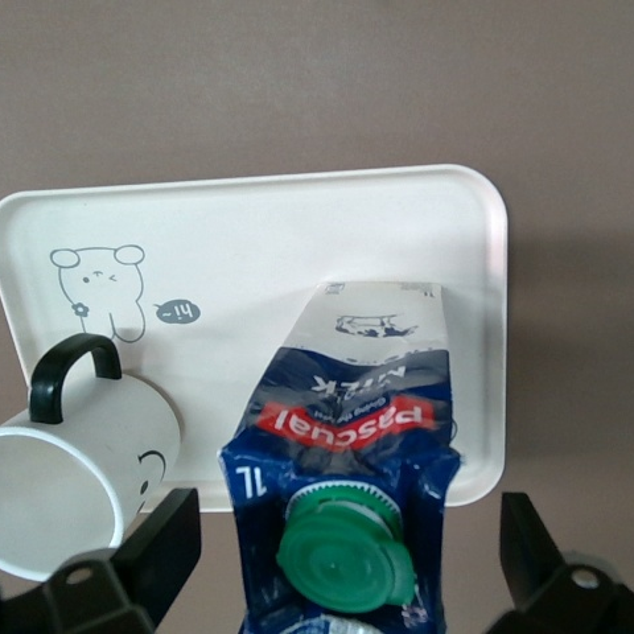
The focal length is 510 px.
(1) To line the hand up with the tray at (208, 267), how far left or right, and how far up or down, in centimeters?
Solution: Left: 9.8 cm, up: 7.4 cm.
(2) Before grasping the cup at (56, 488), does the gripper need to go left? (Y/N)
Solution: Y.
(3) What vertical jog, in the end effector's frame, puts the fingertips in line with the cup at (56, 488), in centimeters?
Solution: Down: 6.5 cm.
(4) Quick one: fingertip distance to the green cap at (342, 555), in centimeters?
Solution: Approximately 4.0 cm.
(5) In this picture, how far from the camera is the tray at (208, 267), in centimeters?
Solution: Approximately 31.2 cm.
